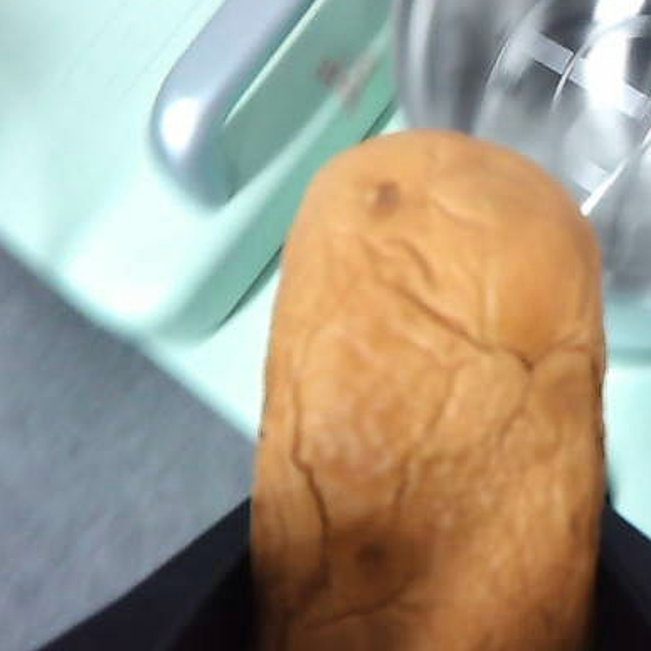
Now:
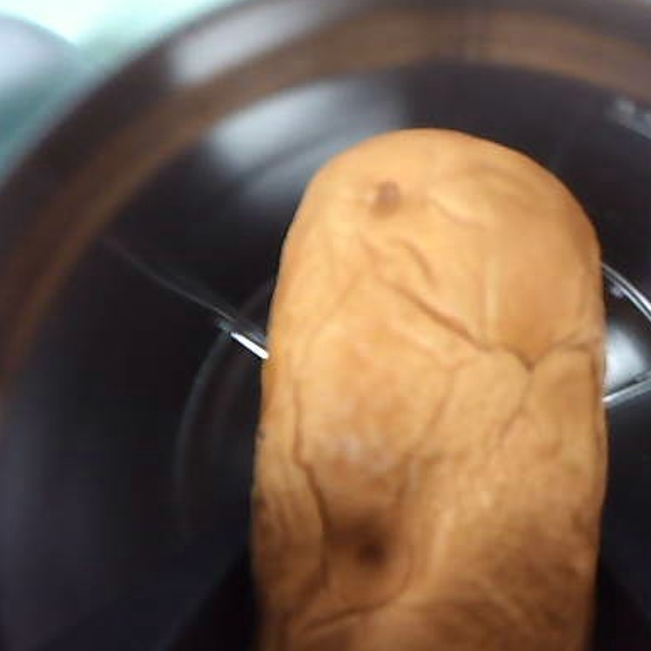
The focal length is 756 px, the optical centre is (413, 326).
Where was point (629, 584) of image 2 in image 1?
on the gripper
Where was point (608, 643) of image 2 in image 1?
on the gripper
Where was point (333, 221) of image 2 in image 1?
moved
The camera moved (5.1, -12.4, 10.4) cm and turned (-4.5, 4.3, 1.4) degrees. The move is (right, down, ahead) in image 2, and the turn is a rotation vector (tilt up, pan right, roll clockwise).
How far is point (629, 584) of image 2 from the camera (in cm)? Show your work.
Match in image 1: it moves with the camera, so can't triangulate
Depth by eye ~ 8.7 cm
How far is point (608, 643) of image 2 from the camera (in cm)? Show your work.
Match in image 1: it moves with the camera, so can't triangulate
Depth by eye ~ 9.2 cm
